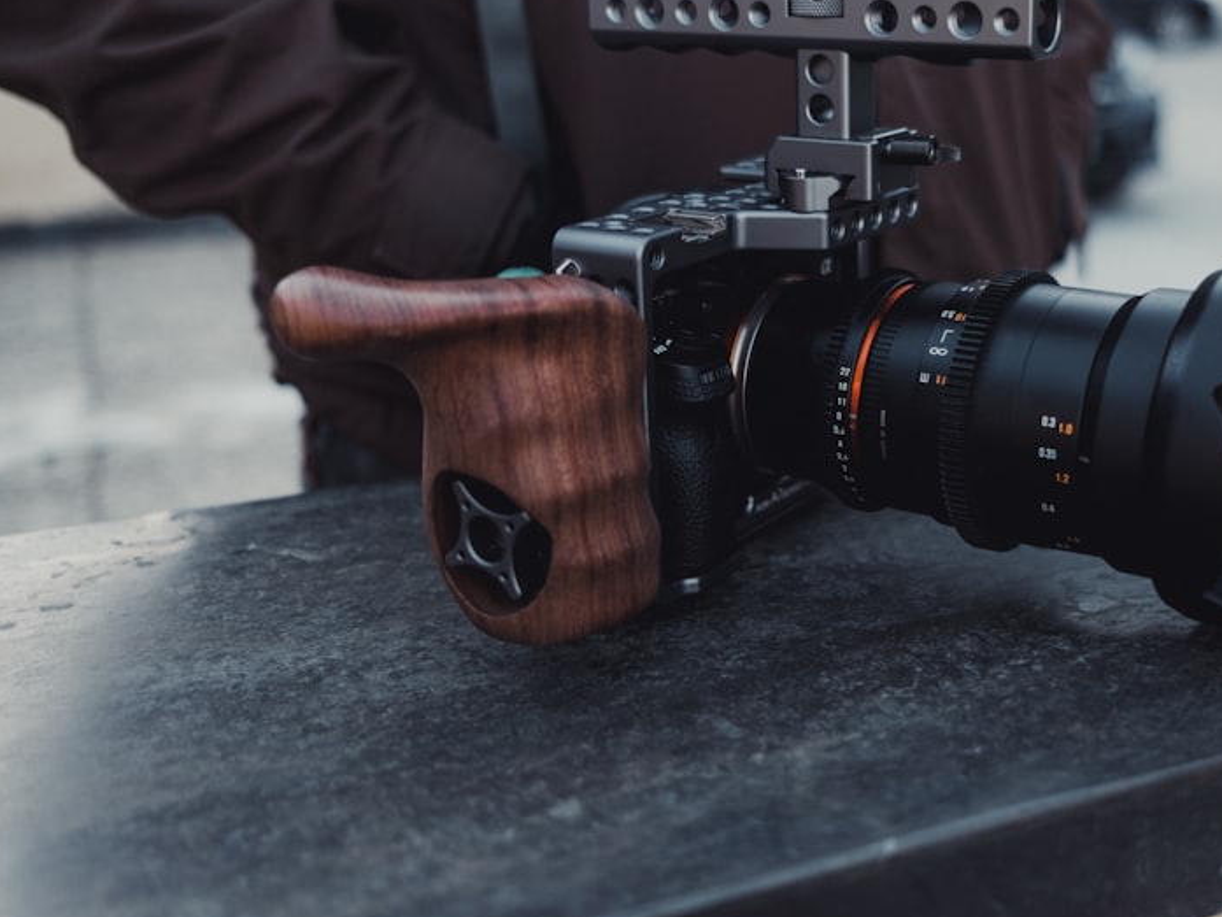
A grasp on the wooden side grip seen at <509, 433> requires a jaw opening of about 8 centimetres.
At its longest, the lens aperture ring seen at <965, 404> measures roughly 8 centimetres.
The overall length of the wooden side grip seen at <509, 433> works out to 13 centimetres.
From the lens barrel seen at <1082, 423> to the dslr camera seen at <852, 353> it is 9 centimetres.
